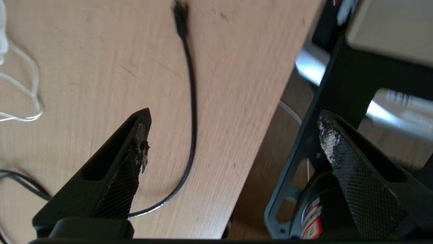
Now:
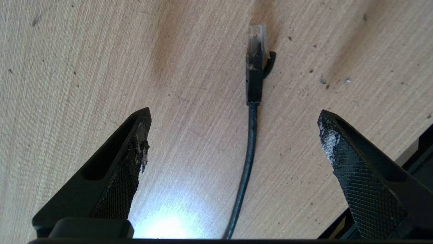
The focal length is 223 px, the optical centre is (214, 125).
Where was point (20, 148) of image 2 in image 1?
[81, 84]
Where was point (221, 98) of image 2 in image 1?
[174, 35]
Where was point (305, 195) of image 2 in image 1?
[241, 103]
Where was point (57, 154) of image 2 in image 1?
[98, 85]
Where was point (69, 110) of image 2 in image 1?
[103, 55]
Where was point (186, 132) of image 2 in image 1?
[160, 61]
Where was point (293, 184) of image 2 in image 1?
[230, 94]
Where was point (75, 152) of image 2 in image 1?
[106, 83]
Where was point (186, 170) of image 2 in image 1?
[163, 90]
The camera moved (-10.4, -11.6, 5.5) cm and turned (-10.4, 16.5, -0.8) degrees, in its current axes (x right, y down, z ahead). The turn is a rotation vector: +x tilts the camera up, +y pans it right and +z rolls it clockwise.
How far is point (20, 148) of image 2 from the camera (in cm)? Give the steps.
Same point in image 1: (81, 84)
Lens distortion: small
Corrected for the turn = (81, 84) rotated by (10.4, -16.5, 0.8) degrees = (-41, 19)
Parallax in y = 19 − 148 = -129 px
Pixels from centre = 19 − 125 = -106 px
Depth = (focal length × move down − pixels from centre × move ahead) ÷ parallax = (223 × (-11.6) − (-106) × 5.5) ÷ (-129) = (-2586.8 − (-583)) ÷ (-129) = -2003.8 ÷ (-129) = 15.5 cm
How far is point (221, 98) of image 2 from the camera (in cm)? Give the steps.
Same point in image 1: (174, 35)
Lens distortion: small
Corrected for the turn = (174, 35) rotated by (10.4, -16.5, 0.8) degrees = (95, -31)
Parallax in y = -31 − 98 = -129 px
Pixels from centre = -31 − 125 = -156 px
Depth = (focal length × move down − pixels from centre × move ahead) ÷ parallax = (223 × (-11.6) − (-156) × 5.5) ÷ (-129) = (-2586.8 − (-858)) ÷ (-129) = -1728.8 ÷ (-129) = 13.4 cm
